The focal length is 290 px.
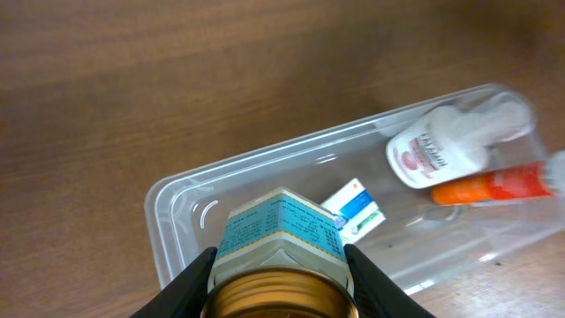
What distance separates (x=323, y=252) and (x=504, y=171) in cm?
23.0

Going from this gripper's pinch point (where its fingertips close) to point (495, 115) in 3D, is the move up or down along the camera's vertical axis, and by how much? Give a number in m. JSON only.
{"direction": "up", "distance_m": 0.066}

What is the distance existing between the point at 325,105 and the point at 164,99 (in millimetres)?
183

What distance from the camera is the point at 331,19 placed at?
0.368m

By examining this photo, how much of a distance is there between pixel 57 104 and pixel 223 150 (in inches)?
7.28

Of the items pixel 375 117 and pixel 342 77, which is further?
pixel 342 77

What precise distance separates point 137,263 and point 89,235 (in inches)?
2.17

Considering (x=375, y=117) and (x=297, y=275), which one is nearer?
(x=297, y=275)

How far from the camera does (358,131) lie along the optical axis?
0.794ft

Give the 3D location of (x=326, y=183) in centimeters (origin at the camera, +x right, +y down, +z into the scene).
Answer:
(4.7, 2.6, 31.7)

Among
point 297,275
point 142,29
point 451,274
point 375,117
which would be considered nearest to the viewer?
point 297,275

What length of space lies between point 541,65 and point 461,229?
0.866ft

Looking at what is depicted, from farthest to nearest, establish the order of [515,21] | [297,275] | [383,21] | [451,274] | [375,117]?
[515,21], [383,21], [451,274], [375,117], [297,275]

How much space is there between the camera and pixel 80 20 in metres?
0.330

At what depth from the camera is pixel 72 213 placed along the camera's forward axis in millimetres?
283

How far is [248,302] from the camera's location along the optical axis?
0.068 m

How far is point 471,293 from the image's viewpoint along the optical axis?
1.008 ft

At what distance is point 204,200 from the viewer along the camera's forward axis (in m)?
0.299

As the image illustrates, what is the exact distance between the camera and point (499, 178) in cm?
23.7

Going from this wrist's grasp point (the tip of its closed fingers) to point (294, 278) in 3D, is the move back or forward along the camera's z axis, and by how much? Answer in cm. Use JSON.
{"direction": "back", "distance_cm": 2.3}

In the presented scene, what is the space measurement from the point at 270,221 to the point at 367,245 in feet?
0.815

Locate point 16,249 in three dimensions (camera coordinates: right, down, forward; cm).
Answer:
(-25.4, 8.6, 27.0)

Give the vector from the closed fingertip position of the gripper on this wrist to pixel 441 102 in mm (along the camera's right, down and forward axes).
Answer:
(137, -83, 149)

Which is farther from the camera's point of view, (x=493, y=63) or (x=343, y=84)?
(x=493, y=63)

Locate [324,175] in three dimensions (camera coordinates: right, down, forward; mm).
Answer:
(45, 17, 319)

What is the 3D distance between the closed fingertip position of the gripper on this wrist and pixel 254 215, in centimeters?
1.7

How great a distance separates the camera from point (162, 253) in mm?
202
